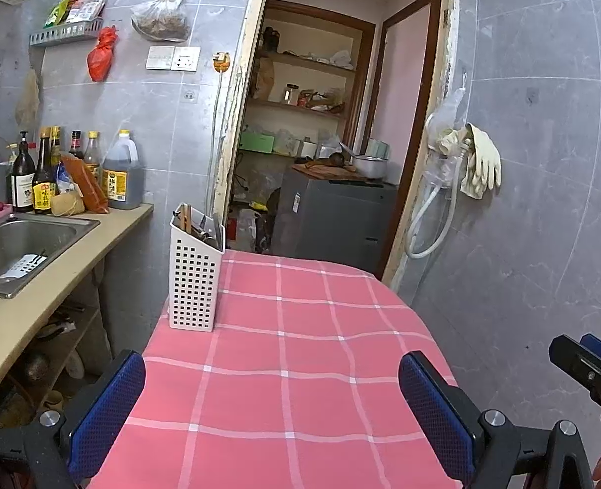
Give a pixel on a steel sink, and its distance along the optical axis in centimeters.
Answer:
(13, 246), 61.3 centimeters

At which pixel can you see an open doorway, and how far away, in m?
[327, 117], 2.231 m

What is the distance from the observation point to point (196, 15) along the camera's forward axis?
29.82 inches

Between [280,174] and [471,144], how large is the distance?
158.1 cm

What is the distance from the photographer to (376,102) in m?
1.980

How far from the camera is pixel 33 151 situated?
680 mm

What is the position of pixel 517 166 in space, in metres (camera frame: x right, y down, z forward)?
(0.680, -0.251, 0.759)

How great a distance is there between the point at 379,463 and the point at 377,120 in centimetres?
206.3

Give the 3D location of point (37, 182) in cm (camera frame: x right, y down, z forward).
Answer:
(-77.0, -20.4, 64.9)

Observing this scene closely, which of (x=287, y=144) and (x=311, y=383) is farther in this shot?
(x=287, y=144)

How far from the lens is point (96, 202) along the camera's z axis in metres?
0.762

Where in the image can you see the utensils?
(203, 227)

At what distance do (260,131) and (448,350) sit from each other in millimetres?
1837

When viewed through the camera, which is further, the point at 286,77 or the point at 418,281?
the point at 286,77

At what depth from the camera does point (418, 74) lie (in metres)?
1.420

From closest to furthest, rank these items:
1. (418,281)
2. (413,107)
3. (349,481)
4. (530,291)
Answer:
(349,481) → (530,291) → (418,281) → (413,107)

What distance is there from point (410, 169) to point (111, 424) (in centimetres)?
125.3

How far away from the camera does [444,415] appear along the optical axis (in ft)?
0.236

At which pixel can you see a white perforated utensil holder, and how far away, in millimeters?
(194, 284), 416 millimeters

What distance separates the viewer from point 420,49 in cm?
138.0

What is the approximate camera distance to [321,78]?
85.46 inches
